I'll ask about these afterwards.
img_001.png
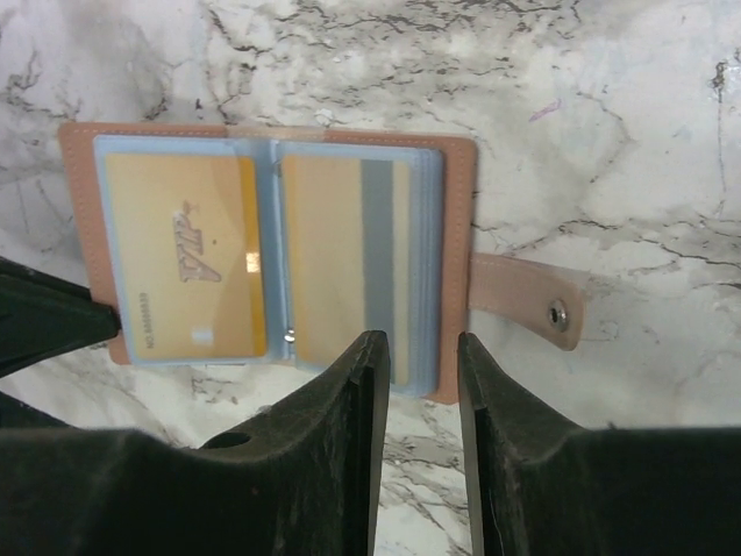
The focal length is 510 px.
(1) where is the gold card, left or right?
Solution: left
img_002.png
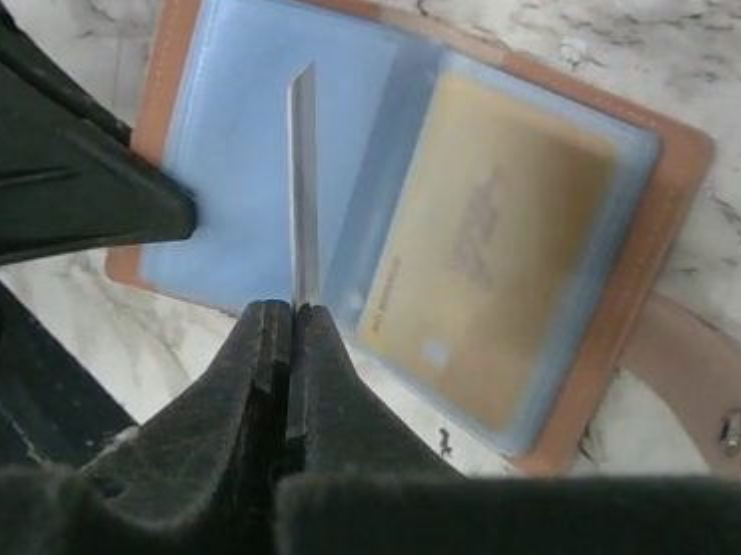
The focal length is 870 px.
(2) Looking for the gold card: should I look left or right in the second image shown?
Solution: right
